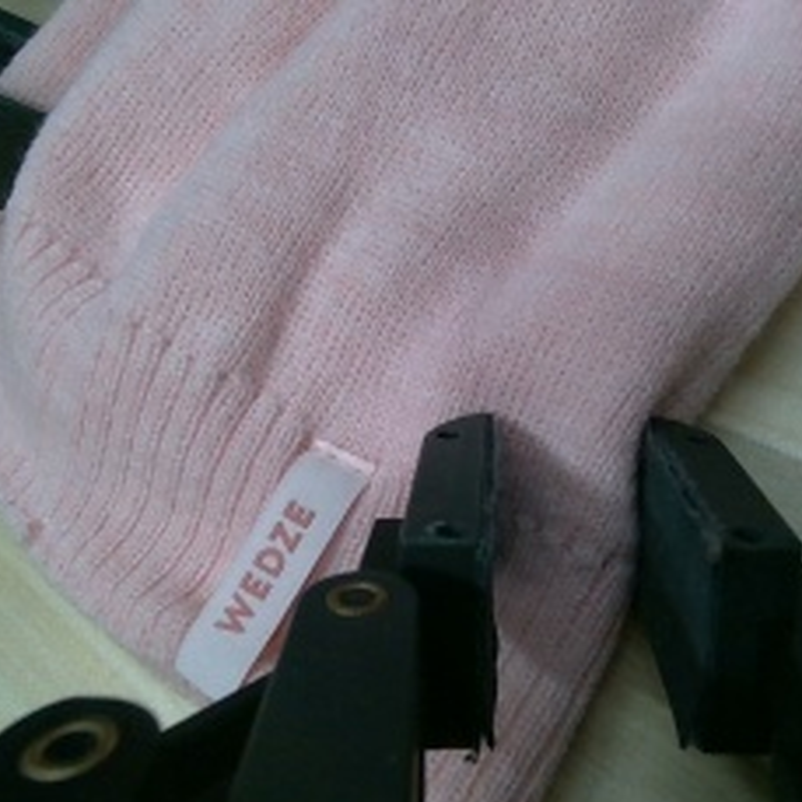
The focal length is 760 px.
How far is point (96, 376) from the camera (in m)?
0.117
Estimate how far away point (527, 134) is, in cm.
11.0
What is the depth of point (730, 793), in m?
0.097
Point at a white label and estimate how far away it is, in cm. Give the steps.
Position in the image: (327, 478)
Opposite edges: (197, 689), (341, 453)
Apparent size = sqrt((341 - 197)^2 + (689 - 453)^2) = 276 px
Physical size ≈ 3.3 cm
Depth = focal length * physical size / apparent size = 760 * 3.3 / 276 = 9.1 cm
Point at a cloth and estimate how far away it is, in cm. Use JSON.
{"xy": [383, 218], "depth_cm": 11.2}
